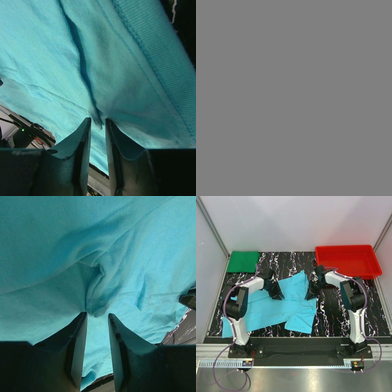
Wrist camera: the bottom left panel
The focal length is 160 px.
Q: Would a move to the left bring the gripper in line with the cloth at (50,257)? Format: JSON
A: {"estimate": true}
